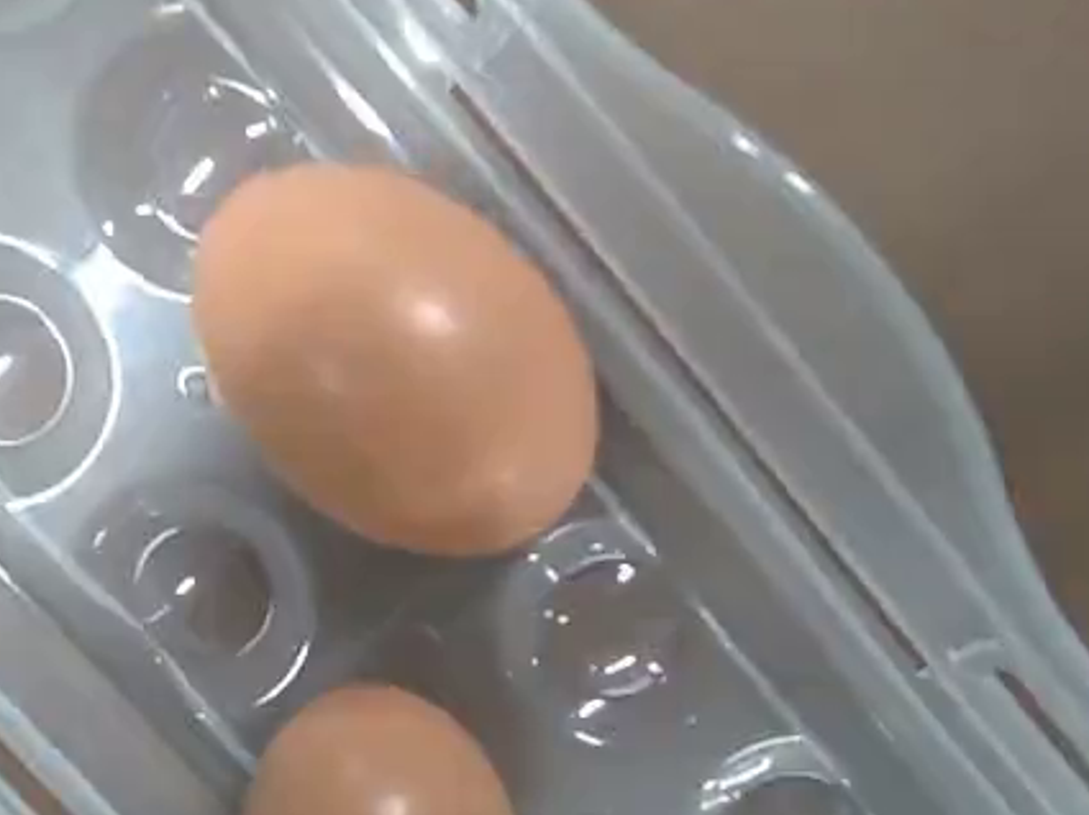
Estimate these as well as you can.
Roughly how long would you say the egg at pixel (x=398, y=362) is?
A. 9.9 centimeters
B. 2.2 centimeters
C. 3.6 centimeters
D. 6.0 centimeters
D.
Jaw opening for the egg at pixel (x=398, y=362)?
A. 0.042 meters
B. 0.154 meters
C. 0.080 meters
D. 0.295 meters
A.
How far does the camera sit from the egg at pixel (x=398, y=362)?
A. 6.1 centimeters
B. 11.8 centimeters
B.
